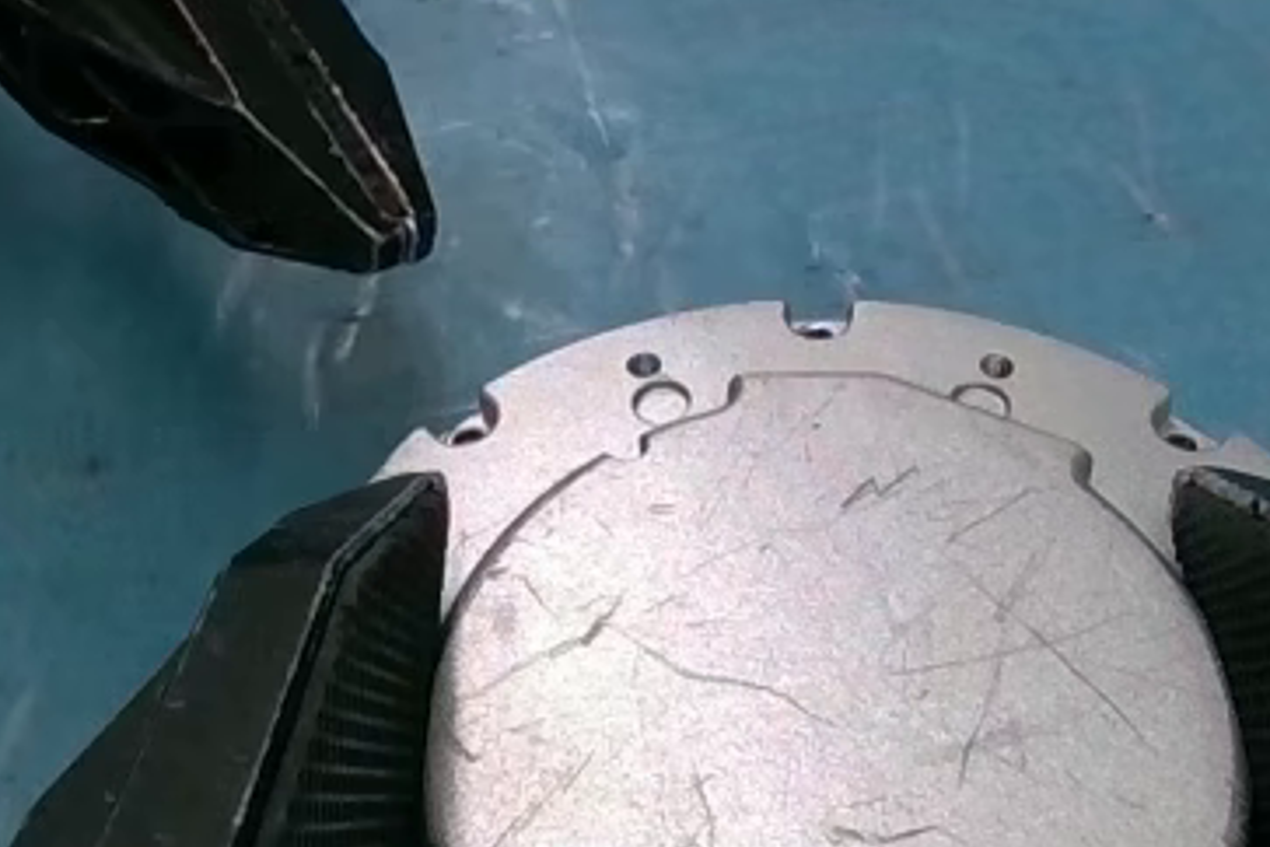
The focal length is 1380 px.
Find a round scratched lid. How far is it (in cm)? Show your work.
Position in the image: (841, 757)
Opposite edges: (437, 800), (1225, 701)
Span in the image = √((1225 − 437)² + (800 − 701)²) = 794 px
True span ≈ 4.8 cm
Depth = focal length × true span / span in the image = 1380 × 4.8 / 794 = 8.3 cm
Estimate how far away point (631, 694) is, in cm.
8.6
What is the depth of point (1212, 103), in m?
0.22
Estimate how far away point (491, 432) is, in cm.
11.1
